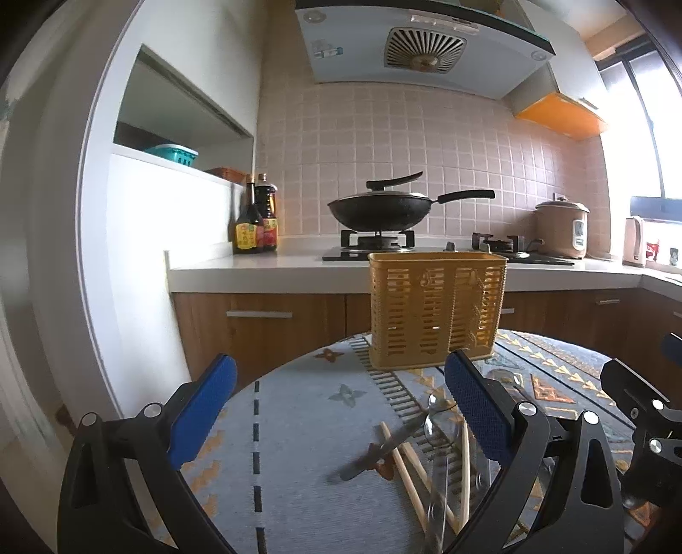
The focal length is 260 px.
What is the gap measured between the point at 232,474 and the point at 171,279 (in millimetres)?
466

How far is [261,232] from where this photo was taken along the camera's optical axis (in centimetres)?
82.6

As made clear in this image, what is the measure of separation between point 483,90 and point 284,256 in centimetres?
116.2

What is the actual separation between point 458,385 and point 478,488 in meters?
0.136

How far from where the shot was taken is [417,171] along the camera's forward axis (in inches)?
38.57

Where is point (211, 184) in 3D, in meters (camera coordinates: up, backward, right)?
(0.286, -0.661, -0.382)

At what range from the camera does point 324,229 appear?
1.039 metres

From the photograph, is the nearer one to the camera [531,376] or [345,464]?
[345,464]

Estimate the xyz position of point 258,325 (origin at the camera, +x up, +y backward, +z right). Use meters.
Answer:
(-0.086, -0.505, -0.168)

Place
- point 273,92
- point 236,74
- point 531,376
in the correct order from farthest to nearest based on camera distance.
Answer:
1. point 273,92
2. point 236,74
3. point 531,376

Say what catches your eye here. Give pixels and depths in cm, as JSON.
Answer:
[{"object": "chopsticks", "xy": [403, 469], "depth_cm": 16.9}, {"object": "black wok", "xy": [383, 209], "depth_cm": 64.8}, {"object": "white wall", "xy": [128, 256], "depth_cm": 36.4}, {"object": "yellow slotted utensil basket", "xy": [435, 309], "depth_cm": 30.5}, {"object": "kitchen counter", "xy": [298, 266], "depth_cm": 48.3}, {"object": "rice cooker", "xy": [562, 229], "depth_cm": 77.6}]

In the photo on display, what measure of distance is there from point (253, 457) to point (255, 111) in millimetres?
1188

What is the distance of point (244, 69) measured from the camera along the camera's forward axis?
714 mm

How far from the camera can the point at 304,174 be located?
3.275ft

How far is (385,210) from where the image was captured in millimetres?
647

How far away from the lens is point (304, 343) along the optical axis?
509 millimetres

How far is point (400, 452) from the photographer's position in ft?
0.622

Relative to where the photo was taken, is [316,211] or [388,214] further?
[316,211]
